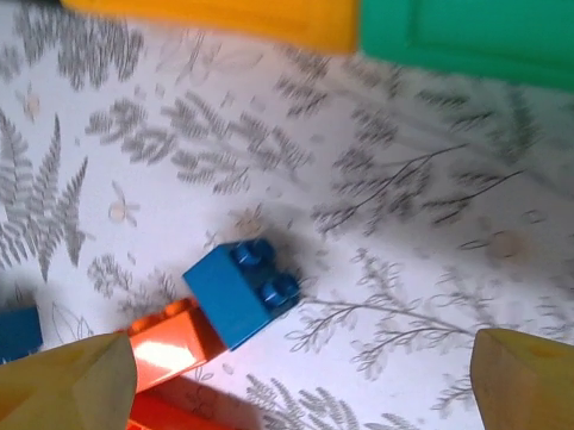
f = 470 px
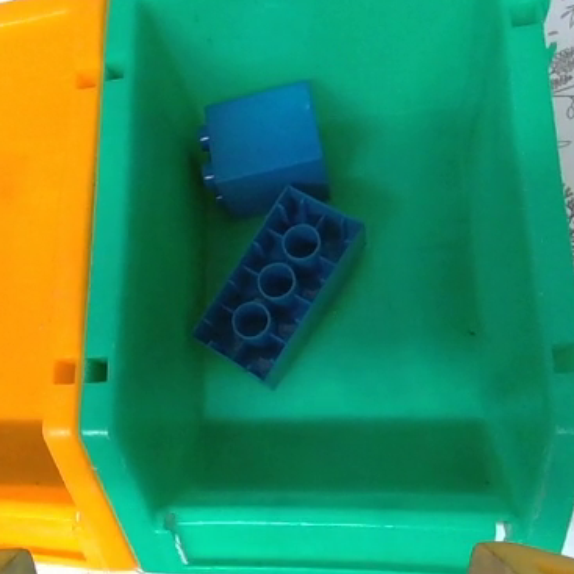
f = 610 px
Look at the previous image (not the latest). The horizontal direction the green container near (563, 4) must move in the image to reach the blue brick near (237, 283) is left.
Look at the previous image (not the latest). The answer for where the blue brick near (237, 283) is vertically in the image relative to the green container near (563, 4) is down.
